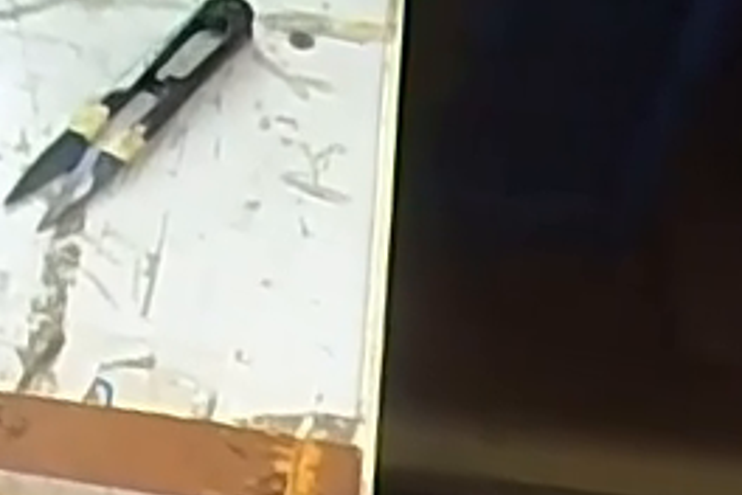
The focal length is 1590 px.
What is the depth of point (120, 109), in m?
0.465
